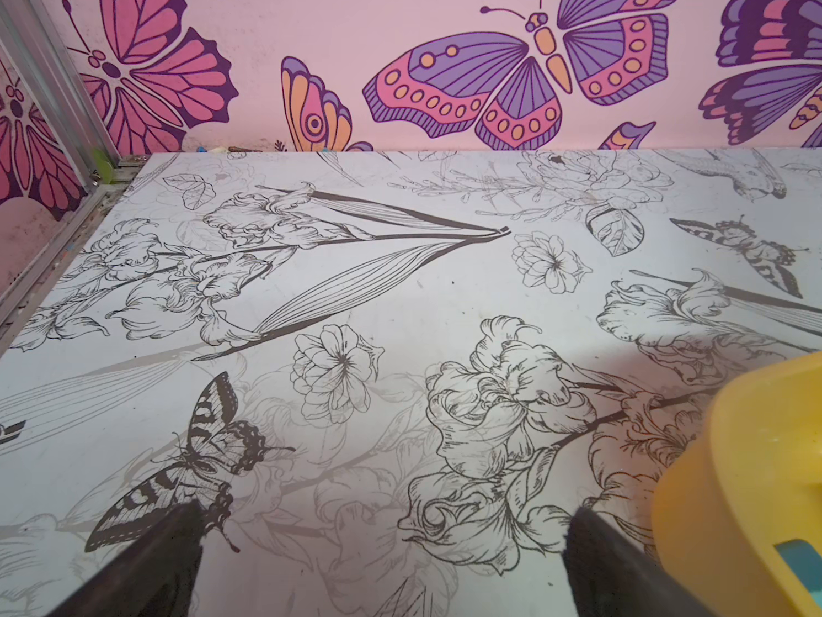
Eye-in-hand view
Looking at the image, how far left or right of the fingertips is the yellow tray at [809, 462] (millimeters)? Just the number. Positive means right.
+204
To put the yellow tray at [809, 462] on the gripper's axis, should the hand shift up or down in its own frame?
down
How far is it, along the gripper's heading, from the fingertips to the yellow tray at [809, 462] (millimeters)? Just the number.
70
